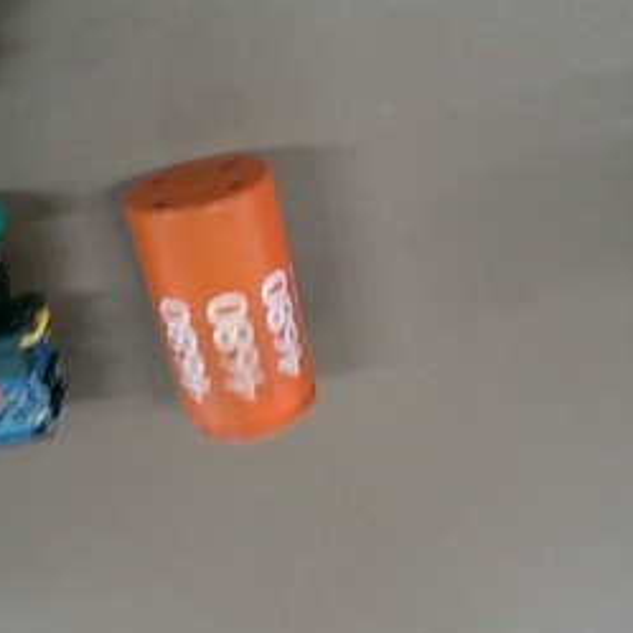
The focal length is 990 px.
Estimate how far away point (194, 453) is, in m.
0.372
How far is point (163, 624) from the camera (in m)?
0.419
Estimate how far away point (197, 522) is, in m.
0.390
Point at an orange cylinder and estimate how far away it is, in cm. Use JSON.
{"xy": [209, 232], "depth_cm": 28.2}
